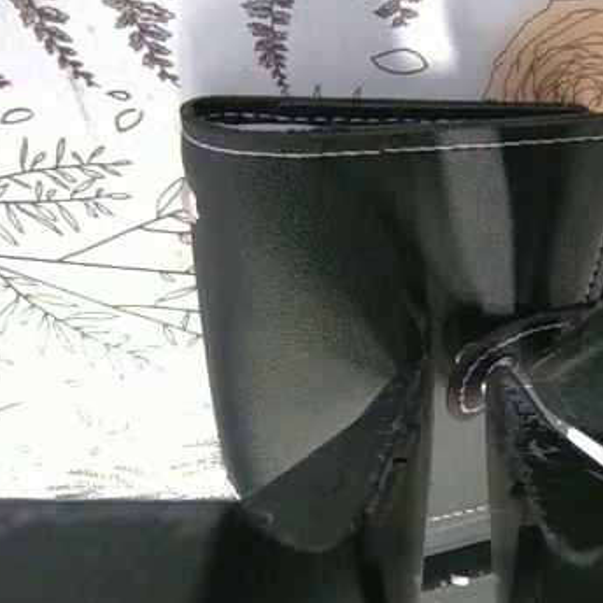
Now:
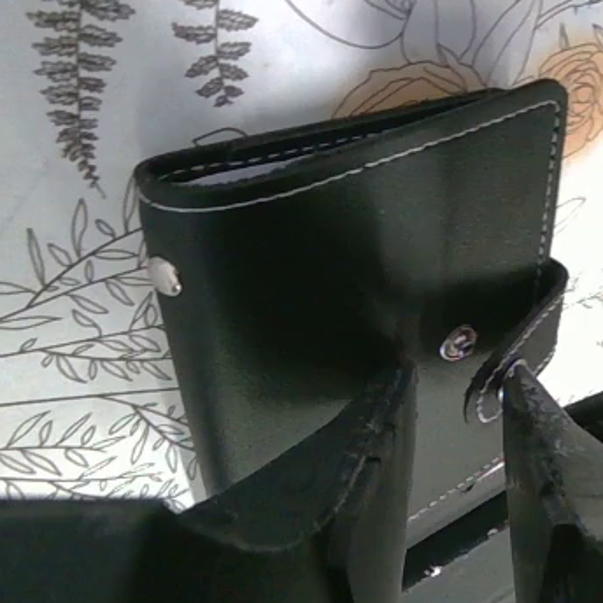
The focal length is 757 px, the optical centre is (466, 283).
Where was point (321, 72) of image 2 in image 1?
out of view
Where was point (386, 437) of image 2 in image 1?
on the gripper
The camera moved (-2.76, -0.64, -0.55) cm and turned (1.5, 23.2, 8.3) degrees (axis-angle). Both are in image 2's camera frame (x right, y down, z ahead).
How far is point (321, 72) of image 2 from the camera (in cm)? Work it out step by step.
In image 1: out of view, so can't triangulate
Estimated depth ≈ 12.2 cm
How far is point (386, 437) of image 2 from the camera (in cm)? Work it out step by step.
In image 1: it moves with the camera, so can't triangulate
Estimated depth ≈ 10.3 cm
